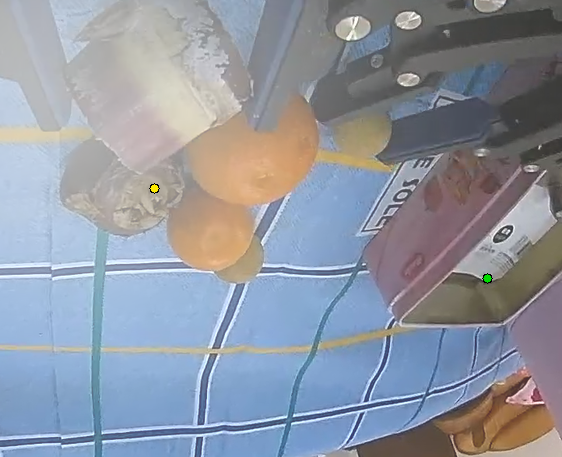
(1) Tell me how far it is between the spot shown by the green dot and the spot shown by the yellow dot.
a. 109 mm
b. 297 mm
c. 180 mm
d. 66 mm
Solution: b
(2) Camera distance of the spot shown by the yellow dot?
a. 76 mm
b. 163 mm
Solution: b
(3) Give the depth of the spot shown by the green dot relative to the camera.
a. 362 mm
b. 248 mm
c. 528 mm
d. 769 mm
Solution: a
